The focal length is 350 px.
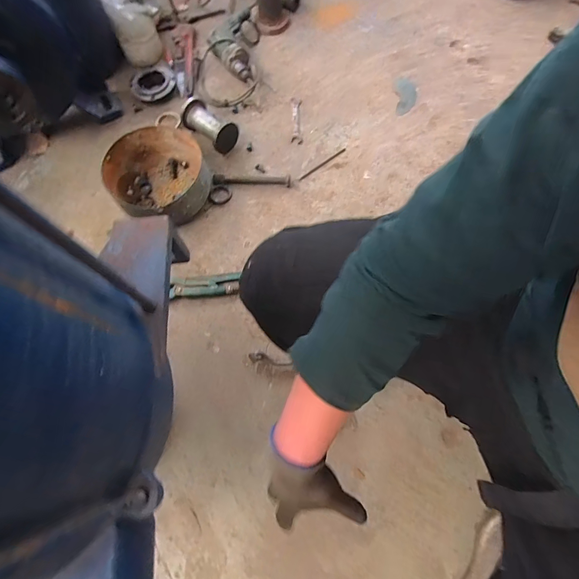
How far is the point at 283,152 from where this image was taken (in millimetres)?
1012

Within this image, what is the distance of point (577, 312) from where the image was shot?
0.737ft

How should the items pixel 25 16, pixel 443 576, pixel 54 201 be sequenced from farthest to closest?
pixel 54 201, pixel 25 16, pixel 443 576

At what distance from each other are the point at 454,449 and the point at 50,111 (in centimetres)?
134.7

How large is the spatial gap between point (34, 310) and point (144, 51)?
118.4 cm

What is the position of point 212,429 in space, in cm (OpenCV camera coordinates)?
(-17.1, 31.1, 77.1)

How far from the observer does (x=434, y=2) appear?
3.822ft

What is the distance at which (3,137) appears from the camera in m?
1.01

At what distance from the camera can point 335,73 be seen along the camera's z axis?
3.603ft

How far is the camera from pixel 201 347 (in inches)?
32.85

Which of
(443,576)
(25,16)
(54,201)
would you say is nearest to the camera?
(443,576)

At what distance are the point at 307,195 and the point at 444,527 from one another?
823 mm

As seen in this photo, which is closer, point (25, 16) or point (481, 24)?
point (25, 16)

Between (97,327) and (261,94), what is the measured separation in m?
1.00

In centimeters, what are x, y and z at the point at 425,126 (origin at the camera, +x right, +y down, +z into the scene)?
(39.9, -47.8, 102.1)

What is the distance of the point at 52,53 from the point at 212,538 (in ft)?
3.97

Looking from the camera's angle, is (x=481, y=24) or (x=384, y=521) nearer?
(x=384, y=521)

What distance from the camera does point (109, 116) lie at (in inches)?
41.07

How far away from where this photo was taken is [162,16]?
1204 mm

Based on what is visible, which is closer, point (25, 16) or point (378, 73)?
point (25, 16)

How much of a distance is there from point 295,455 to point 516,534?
242mm

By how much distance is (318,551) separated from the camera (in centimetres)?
69.2

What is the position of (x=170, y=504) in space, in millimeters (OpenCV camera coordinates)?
(-249, 448, 725)
